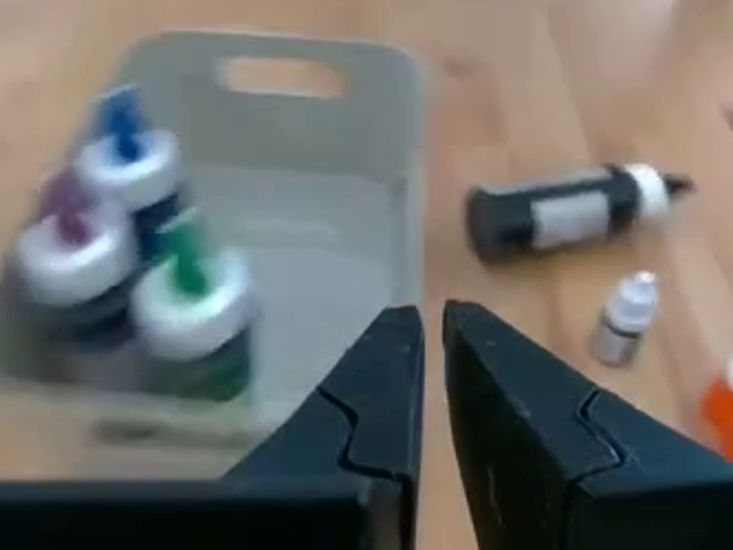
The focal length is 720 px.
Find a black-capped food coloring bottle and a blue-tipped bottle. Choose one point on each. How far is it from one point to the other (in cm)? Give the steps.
Black-capped food coloring bottle: pixel (546, 214), depth ~ 33.3 cm
Blue-tipped bottle: pixel (126, 163), depth ~ 24.0 cm
Gap in the image plane ~ 16.7 cm
Depth gap = 33.3 - 24.0 = 9.3 cm
Distance = sqrt(gap in the image plane**2 + depth gap**2) = sqrt(16.7**2 + 9.3**2) = 19.1 cm
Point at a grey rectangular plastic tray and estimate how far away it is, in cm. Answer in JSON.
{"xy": [302, 163], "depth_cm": 38.0}
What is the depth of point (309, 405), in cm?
7.2
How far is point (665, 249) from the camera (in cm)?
35.9
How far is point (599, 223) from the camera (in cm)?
34.2
